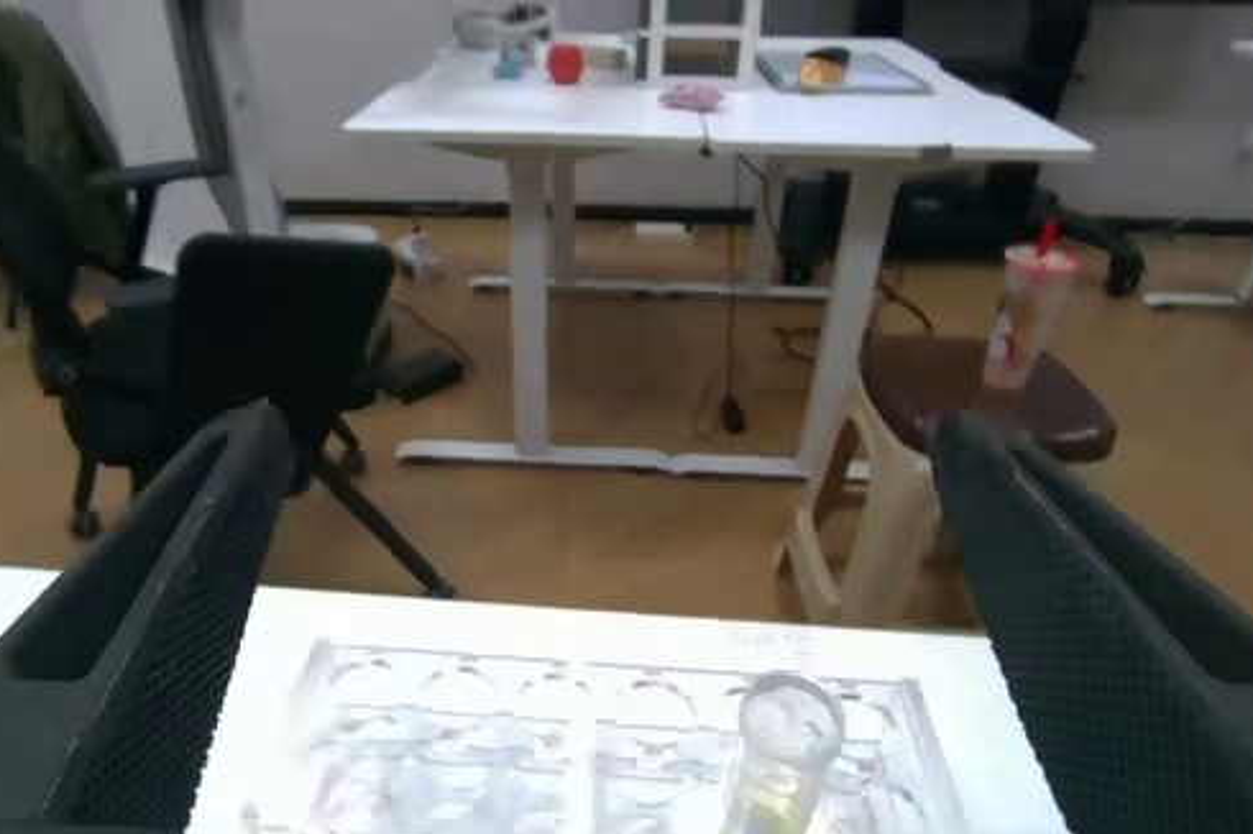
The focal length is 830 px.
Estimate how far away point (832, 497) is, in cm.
142.8
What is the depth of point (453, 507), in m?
1.674
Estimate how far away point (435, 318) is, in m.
2.420
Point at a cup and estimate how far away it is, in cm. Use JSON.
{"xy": [1042, 277], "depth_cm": 103.0}
